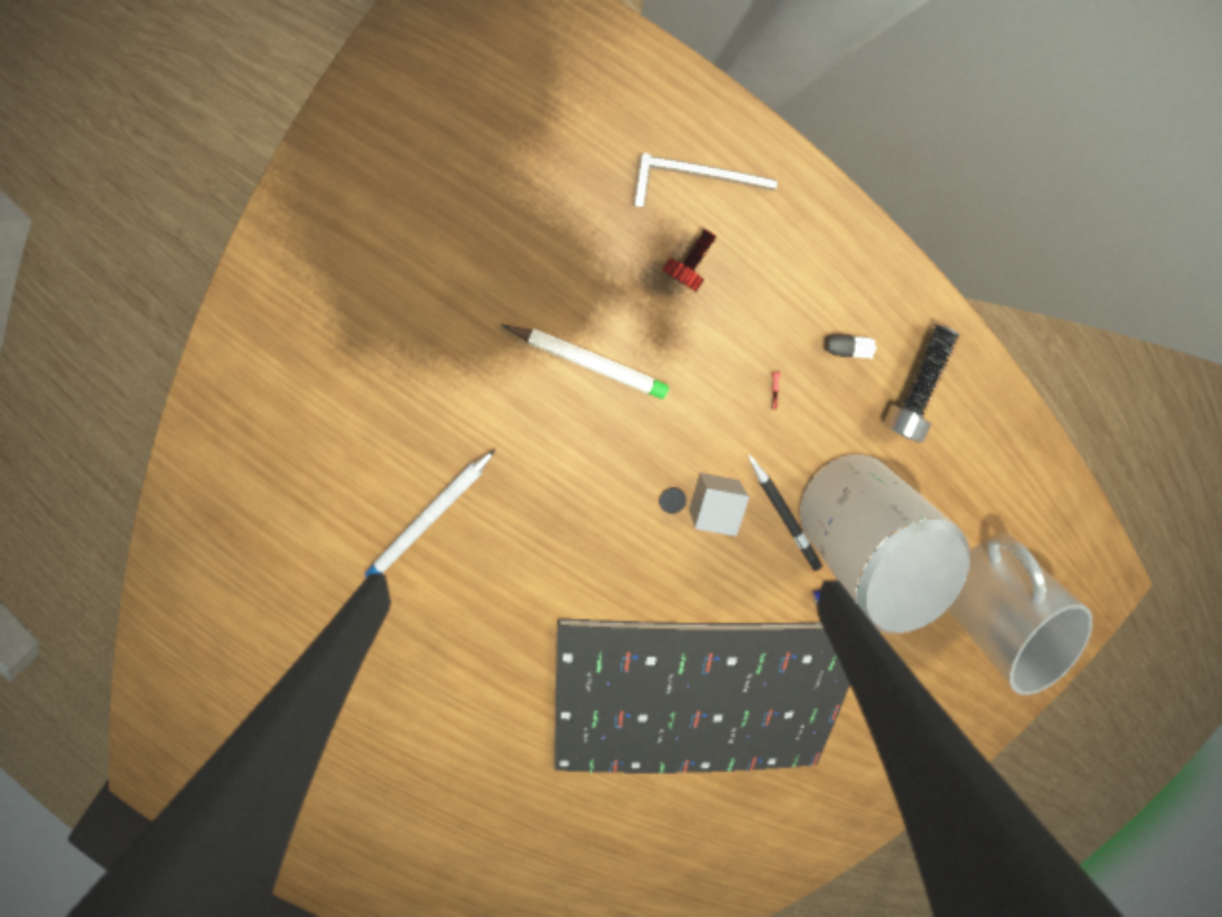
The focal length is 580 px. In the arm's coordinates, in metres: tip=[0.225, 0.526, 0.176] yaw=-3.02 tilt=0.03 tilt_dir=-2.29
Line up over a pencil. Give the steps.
Pencil: at (590, 362)
Where the gripper would land: (598, 356)
Offset right in the image ~ -0.005 m
Offset up in the image ~ -0.003 m
Image right, in the arm's axes = (cos(yaw), sin(yaw)) = (cos(-3.02), sin(-3.02)) = (-0.993, -0.121)
Image up, in the arm's axes = (-sin(yaw), cos(yaw)) = (0.121, -0.993)
Move = offset right * image right + offset up * image up = -0.005 * (-0.993, -0.121) + (-0.003) * (0.121, -0.993) = (0.005, 0.004) m
Target = tip + move = (0.225, 0.526) + (0.005, 0.004) = (0.230, 0.530) m
Distance to move = sqrt(0.005**2 + 0.004**2) = 0.006 m
Lined up before the move (within 0.02 m)? 0.006 < 0.02, so yes
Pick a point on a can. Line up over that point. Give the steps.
Can: at (884, 543)
Where the gripper would land: (598, 356)
Offset right in the image ~ 0.147 m
Offset up in the image ~ -0.073 m
Image right, in the arm's axes = (cos(yaw), sin(yaw)) = (cos(-3.02), sin(-3.02)) = (-0.993, -0.121)
Image up, in the arm's axes = (-sin(yaw), cos(yaw)) = (0.121, -0.993)
Move = offset right * image right + offset up * image up = 0.147 * (-0.993, -0.121) + (-0.073) * (0.121, -0.993) = (-0.155, 0.055) m
Target = tip + move = (0.225, 0.526) + (-0.155, 0.055) = (0.070, 0.581) m
Distance to move = sqrt((-0.155)**2 + 0.055**2) = 0.164 m
Lined up before the move (within 0.02 m)? 0.164 >= 0.02, so no
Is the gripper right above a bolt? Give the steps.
Bolt: at (692, 262)
Where the gripper would land: (598, 356)
Offset right in the image ~ 0.051 m
Offset up in the image ~ 0.057 m
Image right, in the arm's axes = (cos(yaw), sin(yaw)) = (cos(-3.02), sin(-3.02)) = (-0.993, -0.121)
Image up, in the arm's axes = (-sin(yaw), cos(yaw)) = (0.121, -0.993)
Move = offset right * image right + offset up * image up = 0.051 * (-0.993, -0.121) + 0.057 * (0.121, -0.993) = (-0.044, -0.063) m
Target = tip + move = (0.225, 0.526) + (-0.044, -0.063) = (0.181, 0.463) m
Distance to move = sqrt((-0.044)**2 + (-0.063)**2) = 0.077 m
Lined up (within 0.02 m)? 0.077 >= 0.02, so no
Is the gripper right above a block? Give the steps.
Block: at (718, 503)
Where the gripper would land: (598, 356)
Offset right in the image ~ 0.074 m
Offset up in the image ~ -0.086 m
Image right, in the arm's axes = (cos(yaw), sin(yaw)) = (cos(-3.02), sin(-3.02)) = (-0.993, -0.121)
Image up, in the arm's axes = (-sin(yaw), cos(yaw)) = (0.121, -0.993)
Move = offset right * image right + offset up * image up = 0.074 * (-0.993, -0.121) + (-0.086) * (0.121, -0.993) = (-0.084, 0.076) m
Target = tip + move = (0.225, 0.526) + (-0.084, 0.076) = (0.141, 0.602) m
Distance to move = sqrt((-0.084)**2 + 0.076**2) = 0.113 m
Lined up (within 0.02 m)? 0.113 >= 0.02, so no
